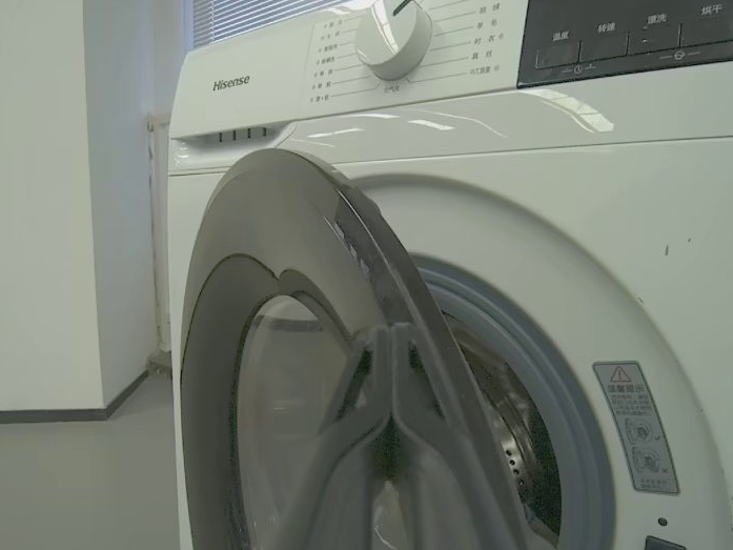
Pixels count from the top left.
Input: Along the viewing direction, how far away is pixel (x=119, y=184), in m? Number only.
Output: 1.64
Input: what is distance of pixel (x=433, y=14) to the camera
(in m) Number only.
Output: 0.34
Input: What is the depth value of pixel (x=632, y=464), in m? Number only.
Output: 0.29
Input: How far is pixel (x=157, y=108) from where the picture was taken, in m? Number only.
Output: 1.79
